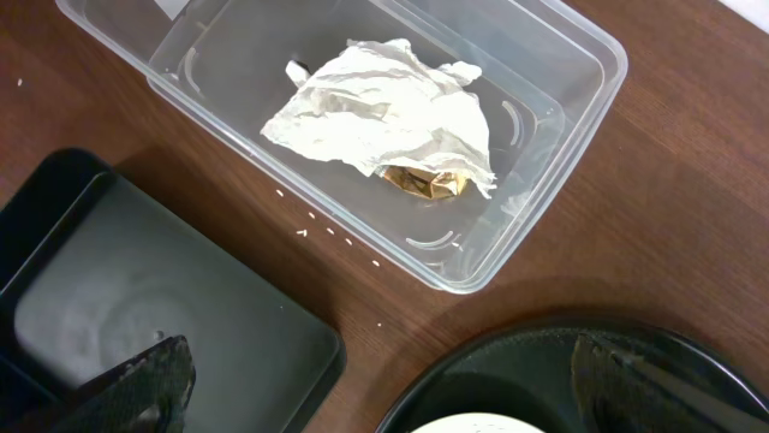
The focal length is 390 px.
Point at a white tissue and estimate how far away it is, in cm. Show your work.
Position in the image: (382, 112)
Endpoints: (298, 90), (487, 126)
Apparent size = √((487 − 298)² + (126 − 90)²) = 192 px
Actual size ≈ 14.7 cm
Distance from the camera = focal length × actual size ÷ apparent size = 390 × 14.7 ÷ 192 = 29.9 cm
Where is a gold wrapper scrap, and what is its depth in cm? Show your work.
Position in the image: (430, 185)
Endpoints: (384, 178), (463, 189)
Apparent size = √((463 − 384)² + (189 − 178)²) = 80 px
Actual size ≈ 6.1 cm
Distance from the camera = focal length × actual size ÷ apparent size = 390 × 6.1 ÷ 80 = 29.7 cm
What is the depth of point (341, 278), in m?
0.322
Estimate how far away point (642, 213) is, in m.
0.333
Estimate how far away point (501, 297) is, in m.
0.322
